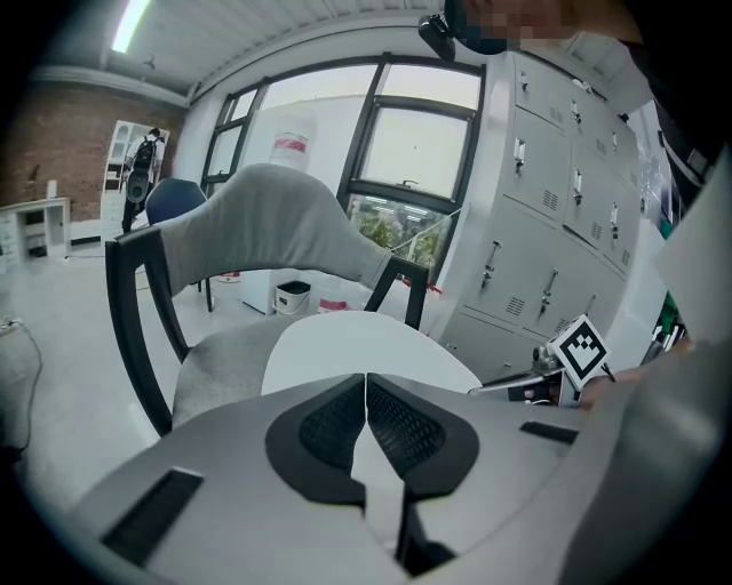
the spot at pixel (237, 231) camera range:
326 millimeters
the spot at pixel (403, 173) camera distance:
1243 millimeters
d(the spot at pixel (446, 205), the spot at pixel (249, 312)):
1645 millimeters
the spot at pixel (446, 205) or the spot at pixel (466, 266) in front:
the spot at pixel (466, 266)
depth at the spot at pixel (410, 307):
404 millimeters
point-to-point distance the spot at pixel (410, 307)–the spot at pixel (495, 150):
848 millimeters
